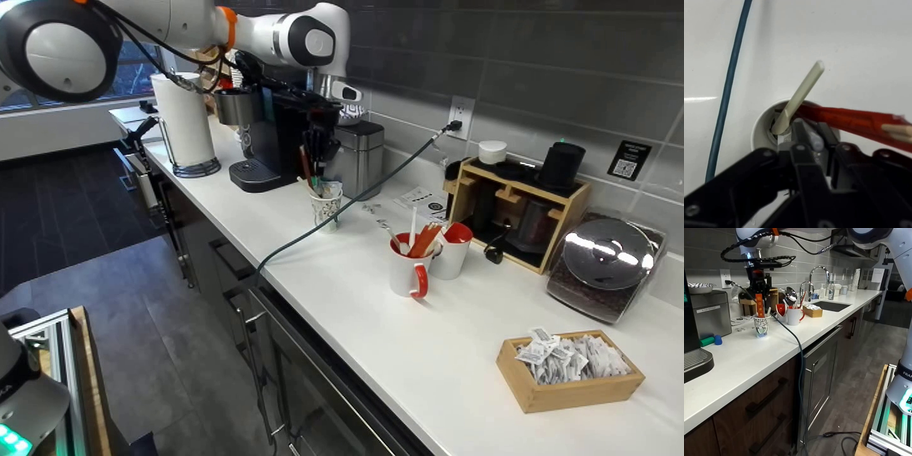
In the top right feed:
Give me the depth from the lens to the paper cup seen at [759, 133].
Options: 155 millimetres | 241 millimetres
241 millimetres
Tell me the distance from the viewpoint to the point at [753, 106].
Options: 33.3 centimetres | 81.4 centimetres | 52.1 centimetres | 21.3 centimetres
33.3 centimetres
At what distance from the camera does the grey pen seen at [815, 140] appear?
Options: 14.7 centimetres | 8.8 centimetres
14.7 centimetres
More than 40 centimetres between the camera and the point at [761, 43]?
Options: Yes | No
No
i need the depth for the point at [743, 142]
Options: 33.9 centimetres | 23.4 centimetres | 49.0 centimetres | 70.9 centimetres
33.9 centimetres
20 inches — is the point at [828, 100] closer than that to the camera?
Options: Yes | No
Yes
